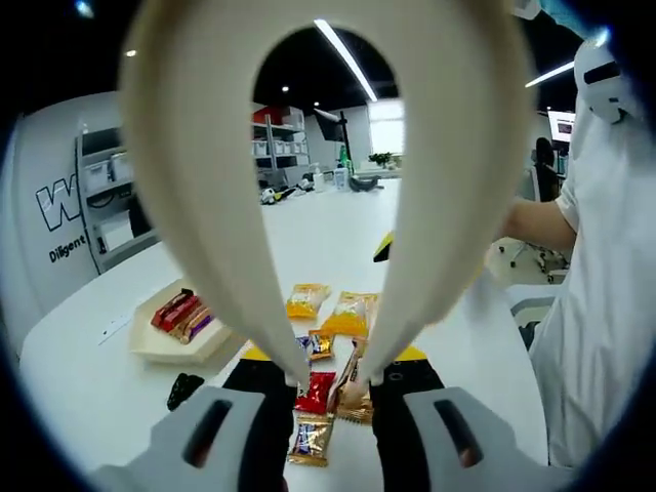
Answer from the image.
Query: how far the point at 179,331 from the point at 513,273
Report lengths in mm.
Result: 2021 millimeters
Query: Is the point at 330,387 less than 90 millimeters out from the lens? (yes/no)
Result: No
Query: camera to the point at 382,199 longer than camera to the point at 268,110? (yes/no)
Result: No
